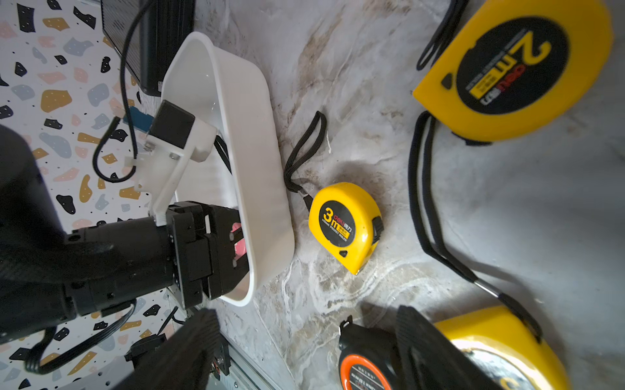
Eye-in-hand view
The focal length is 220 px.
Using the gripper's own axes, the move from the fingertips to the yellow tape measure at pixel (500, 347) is 9.6 cm to the right, 2.6 cm down and 0.4 cm forward.
